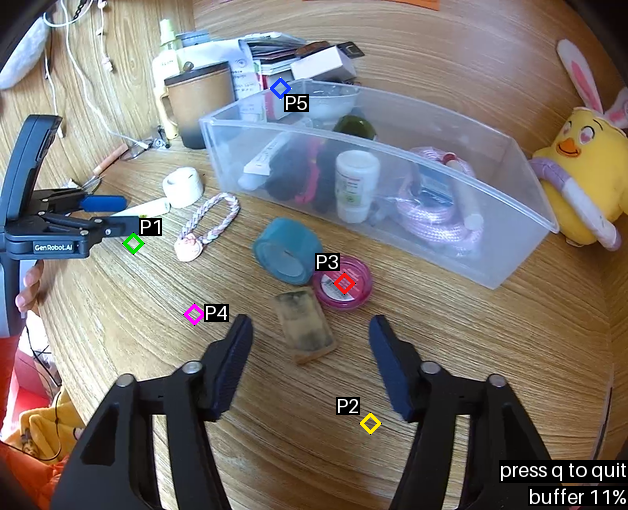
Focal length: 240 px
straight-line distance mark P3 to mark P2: 8 centimeters
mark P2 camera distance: 10 centimeters
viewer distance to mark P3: 14 centimeters
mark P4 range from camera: 14 centimeters
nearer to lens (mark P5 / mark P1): mark P1
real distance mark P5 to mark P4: 23 centimeters
